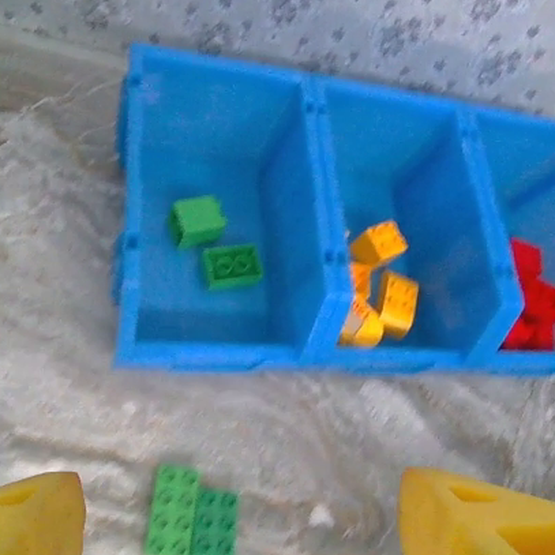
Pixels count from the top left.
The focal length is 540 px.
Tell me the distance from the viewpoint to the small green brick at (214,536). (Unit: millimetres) 392 millimetres
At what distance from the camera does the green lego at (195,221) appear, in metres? 0.461 metres
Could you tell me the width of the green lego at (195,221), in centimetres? 4.7 centimetres
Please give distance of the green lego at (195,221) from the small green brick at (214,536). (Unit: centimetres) 25.1 centimetres
